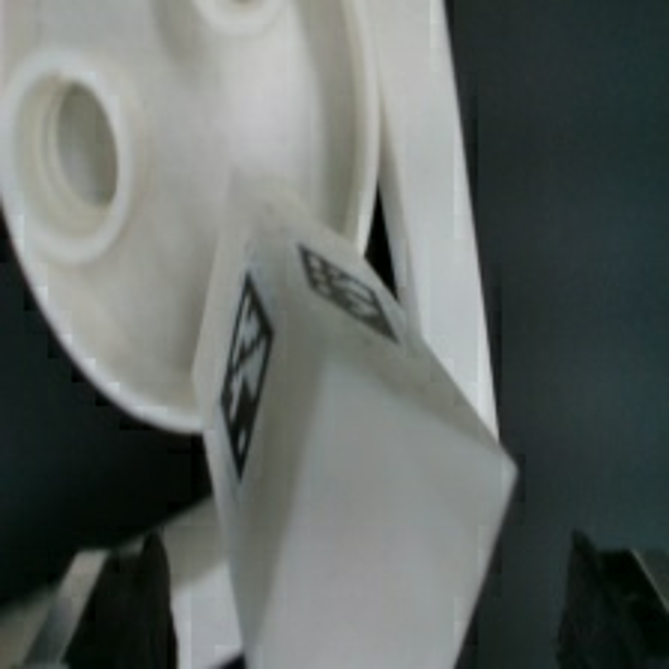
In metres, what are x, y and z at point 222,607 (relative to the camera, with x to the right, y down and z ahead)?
(-0.038, 0.051, 0.154)

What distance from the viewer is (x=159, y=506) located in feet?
0.578

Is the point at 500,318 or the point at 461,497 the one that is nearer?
the point at 461,497

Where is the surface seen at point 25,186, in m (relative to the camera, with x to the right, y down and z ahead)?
(-0.083, -0.021, 0.124)

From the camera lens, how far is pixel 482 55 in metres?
0.167

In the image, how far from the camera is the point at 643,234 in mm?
189

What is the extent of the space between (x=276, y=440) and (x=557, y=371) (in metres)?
0.148

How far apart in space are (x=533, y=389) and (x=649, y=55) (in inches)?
3.23

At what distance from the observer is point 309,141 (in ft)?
0.492

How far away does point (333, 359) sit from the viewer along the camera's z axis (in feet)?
0.245

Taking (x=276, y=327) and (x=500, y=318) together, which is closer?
(x=276, y=327)

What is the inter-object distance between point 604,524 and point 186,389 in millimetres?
181

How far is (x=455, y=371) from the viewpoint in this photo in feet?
0.501

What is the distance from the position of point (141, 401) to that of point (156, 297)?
0.020 metres

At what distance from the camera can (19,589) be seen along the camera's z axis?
0.569 feet

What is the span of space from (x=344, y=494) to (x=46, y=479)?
13.9cm

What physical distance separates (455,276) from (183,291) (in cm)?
8.7

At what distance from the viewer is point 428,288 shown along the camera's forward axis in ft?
0.481

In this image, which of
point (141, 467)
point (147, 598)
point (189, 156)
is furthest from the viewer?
point (141, 467)

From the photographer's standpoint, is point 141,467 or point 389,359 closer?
point 389,359

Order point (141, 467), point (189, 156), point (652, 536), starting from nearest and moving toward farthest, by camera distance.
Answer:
point (189, 156), point (141, 467), point (652, 536)

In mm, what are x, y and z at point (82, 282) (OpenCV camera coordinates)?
(-77, -8, 142)

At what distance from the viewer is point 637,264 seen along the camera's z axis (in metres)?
0.190
